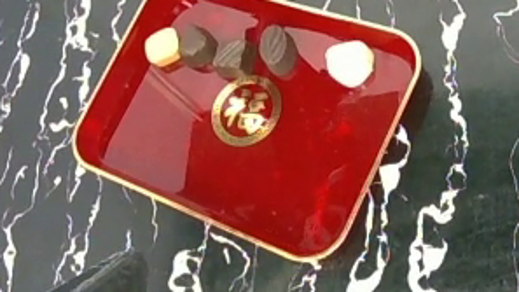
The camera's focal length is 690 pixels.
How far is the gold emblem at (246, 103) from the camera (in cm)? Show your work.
Physical size ≈ 5.3 cm
Edge pixels: (246, 77), (246, 146)
Size in pixels = 146 − 77 = 69 px
Depth = focal length × physical size / size in pixels = 690 × 5.3 / 69 = 53.0 cm
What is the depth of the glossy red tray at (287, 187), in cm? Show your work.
Physical size ≈ 16.6 cm
Edge pixels: (197, 215), (290, 4)
Size in pixels = √((290 − 197)² + (215 − 4)²) = 231 px
Depth = focal length × physical size / size in pixels = 690 × 16.6 / 231 = 49.6 cm
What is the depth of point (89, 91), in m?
0.55
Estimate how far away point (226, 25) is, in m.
0.53
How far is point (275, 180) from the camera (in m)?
0.47
